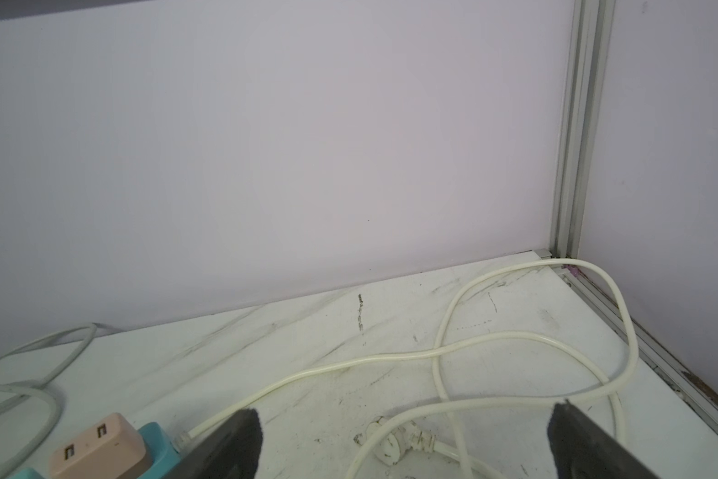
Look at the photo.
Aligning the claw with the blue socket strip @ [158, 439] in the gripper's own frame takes 20.5 cm to the left and 17.0 cm down.
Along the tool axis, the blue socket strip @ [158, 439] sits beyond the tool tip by 10.6 cm.
